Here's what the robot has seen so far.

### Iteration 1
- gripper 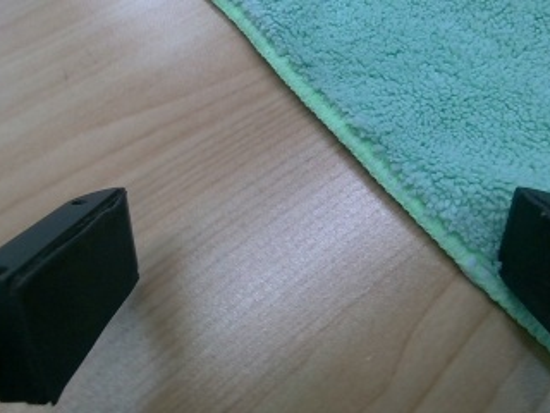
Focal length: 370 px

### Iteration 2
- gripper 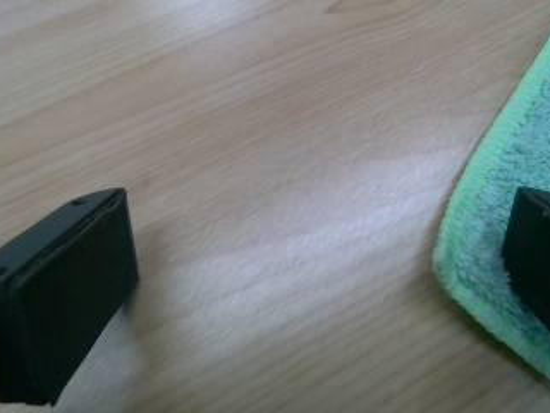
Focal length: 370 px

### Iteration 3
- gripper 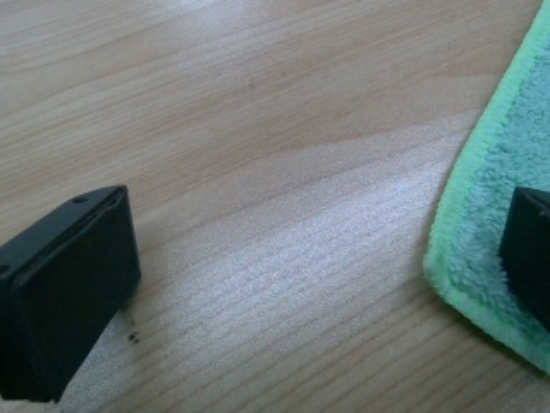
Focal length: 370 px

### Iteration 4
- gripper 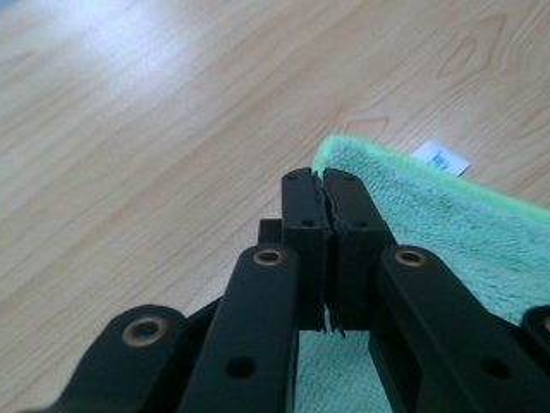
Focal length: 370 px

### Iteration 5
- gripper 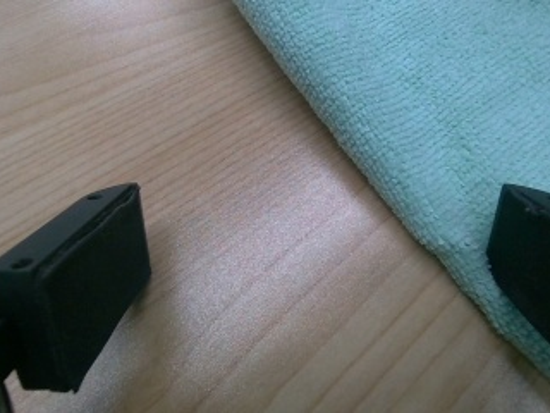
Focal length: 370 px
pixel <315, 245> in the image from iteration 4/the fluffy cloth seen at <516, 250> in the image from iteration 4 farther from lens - The fluffy cloth seen at <516, 250> in the image from iteration 4
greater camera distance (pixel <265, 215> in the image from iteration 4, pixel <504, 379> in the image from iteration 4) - Pixel <265, 215> in the image from iteration 4
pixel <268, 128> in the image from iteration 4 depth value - 18.0 cm
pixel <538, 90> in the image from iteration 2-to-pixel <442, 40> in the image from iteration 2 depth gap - 2.2 cm
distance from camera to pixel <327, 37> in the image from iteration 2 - 12.5 cm
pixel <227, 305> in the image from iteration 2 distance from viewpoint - 9.3 cm
